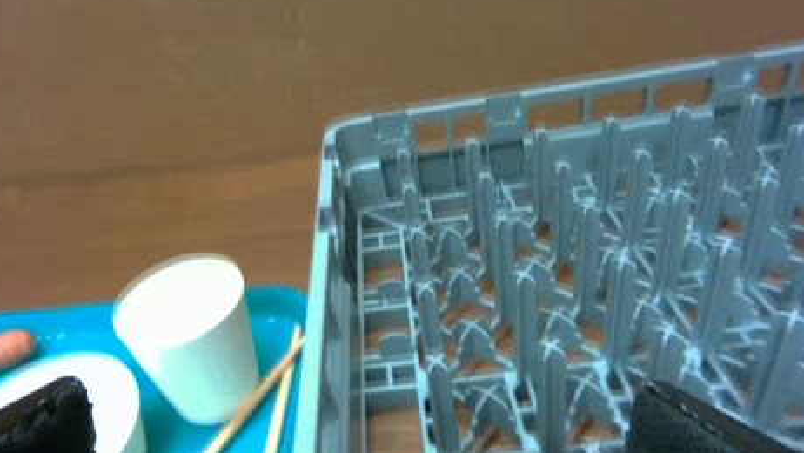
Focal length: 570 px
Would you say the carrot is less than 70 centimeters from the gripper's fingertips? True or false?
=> true
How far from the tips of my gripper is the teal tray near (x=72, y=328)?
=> roughly 44.5 centimeters
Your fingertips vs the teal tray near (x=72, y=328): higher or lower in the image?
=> lower
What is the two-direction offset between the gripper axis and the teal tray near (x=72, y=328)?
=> left by 23.9 centimeters and down by 21.7 centimeters
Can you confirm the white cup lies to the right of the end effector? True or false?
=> false
